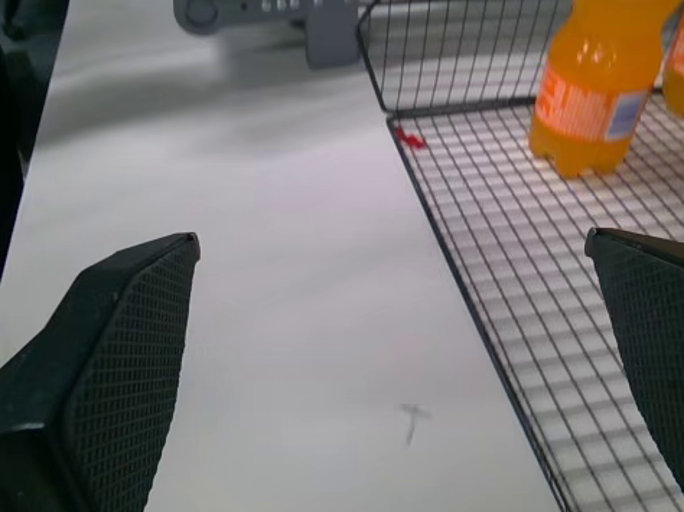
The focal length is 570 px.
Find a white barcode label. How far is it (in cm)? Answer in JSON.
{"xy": [629, 104], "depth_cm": 33.0}
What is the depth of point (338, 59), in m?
0.468
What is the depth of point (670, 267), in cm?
7.9
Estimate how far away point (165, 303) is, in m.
0.084
